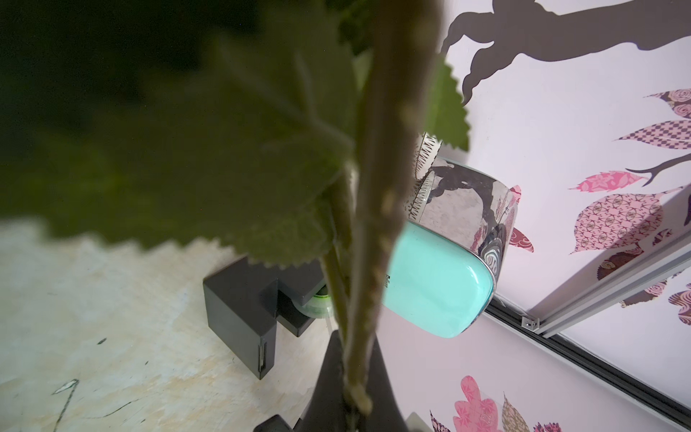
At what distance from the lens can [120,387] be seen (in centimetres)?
13.8

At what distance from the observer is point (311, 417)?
0.060 metres

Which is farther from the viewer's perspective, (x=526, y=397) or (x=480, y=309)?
(x=526, y=397)

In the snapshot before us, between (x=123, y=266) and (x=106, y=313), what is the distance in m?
0.024

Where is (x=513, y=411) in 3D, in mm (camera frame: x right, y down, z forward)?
(394, 455, 577)

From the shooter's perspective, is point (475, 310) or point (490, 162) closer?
point (475, 310)

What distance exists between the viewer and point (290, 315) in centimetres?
18.5

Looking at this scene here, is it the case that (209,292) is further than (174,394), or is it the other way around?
(174,394)

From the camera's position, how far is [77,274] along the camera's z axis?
0.101 metres

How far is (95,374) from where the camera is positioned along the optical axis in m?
0.124

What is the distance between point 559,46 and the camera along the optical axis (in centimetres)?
32.8

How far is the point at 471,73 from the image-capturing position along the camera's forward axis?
406 millimetres

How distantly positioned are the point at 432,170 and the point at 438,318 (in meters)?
0.217

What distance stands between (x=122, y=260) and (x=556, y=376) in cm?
89.1

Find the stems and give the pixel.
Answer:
[374, 224]

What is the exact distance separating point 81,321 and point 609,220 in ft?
2.177

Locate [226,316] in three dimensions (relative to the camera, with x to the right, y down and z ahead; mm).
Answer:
(-76, 63, 151)

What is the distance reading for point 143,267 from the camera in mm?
123
